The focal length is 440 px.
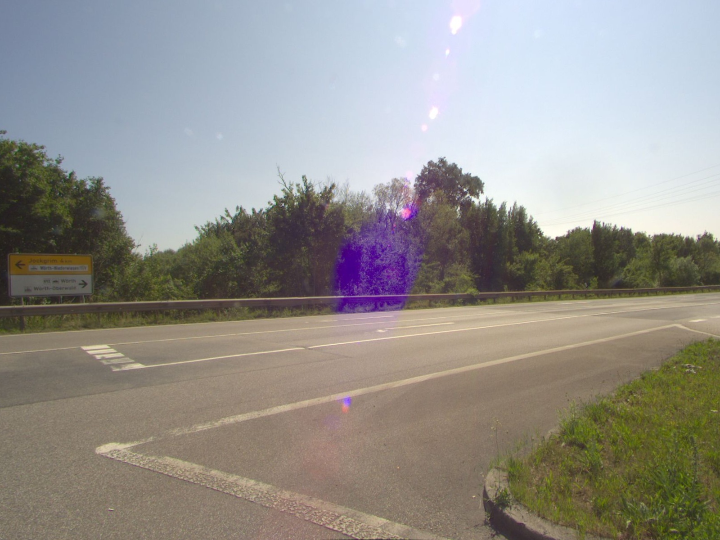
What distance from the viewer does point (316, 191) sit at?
2389cm

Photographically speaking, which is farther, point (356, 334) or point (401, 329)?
point (401, 329)

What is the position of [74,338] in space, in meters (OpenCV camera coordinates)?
(-7.39, 1.71, 11.64)

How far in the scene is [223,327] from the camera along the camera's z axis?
46.9 feet

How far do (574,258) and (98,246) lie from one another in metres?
59.6

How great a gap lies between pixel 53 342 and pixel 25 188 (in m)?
8.84

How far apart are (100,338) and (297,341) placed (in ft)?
17.1

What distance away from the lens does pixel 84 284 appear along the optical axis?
15100 millimetres

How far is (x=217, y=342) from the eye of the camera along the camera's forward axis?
10885 millimetres

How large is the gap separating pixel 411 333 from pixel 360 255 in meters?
13.4

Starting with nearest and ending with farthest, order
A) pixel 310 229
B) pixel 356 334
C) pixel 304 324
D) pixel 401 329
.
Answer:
pixel 356 334 → pixel 401 329 → pixel 304 324 → pixel 310 229

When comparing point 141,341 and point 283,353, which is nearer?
point 283,353

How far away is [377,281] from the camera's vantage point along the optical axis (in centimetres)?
3181

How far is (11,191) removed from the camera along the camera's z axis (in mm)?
16350

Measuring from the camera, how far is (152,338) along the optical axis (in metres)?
11.8

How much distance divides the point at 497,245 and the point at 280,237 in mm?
34915

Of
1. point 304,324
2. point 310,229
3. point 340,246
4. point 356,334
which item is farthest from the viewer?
point 340,246

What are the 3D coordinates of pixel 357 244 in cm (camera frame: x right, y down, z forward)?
(-13, -137, 2446)

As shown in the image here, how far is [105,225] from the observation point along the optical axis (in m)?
20.5

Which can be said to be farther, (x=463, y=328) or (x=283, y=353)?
(x=463, y=328)

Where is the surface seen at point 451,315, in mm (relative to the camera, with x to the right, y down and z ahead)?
(4099, 1951, 19531)

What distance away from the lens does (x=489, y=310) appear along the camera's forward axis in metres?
21.9

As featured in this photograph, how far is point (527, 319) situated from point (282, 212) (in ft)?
42.4
